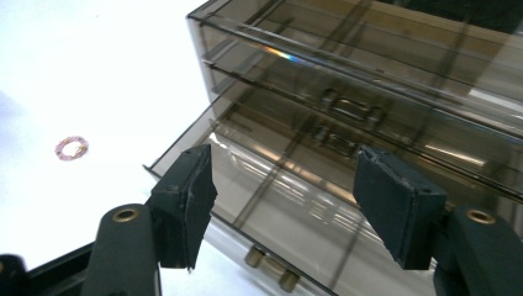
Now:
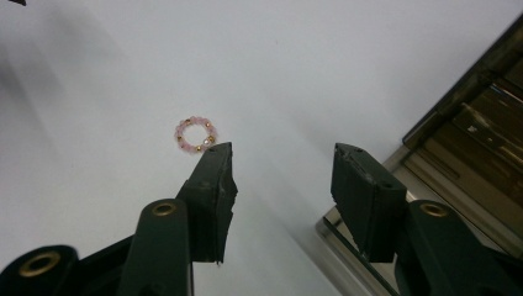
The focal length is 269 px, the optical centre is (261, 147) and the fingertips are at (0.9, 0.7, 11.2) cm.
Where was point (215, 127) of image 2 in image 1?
[86, 140]
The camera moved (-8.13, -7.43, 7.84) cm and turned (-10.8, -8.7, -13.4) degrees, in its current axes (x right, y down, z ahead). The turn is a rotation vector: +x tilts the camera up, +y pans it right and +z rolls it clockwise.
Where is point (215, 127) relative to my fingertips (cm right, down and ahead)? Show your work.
In image 1: (86, 140)
Lens distortion: small
Without the rotation = (86, 140) rotated by (10.8, 8.7, 13.4) degrees = (146, 57)
Parallax in y = 57 - 127 = -70 px
Pixels from centre = 57 - 147 = -90 px
Depth = (focal length · move down - pixels from centre · move ahead) / parallax = (269 · (-7.43) - (-90) · 7.84) / (-70) = (-1998.67 - (-705.6)) / (-70) = -1293.07 / (-70) = 18.5 cm
Right of the camera = (x - centre x) · depth / focal length = (215 - 261) · 18.5 / 269 = -3.2 cm
Down from the camera = (y - centre y) · depth / focal length = (127 - 147) · 18.5 / 269 = -1.4 cm
From the fingertips = (right, down, depth) - fingertips = (-3.2, -1.4, 18.5) - (0.9, 0.7, 11.2) = (-4.1, -2.1, 7.3) cm
Is that point where the fingertips would close? no
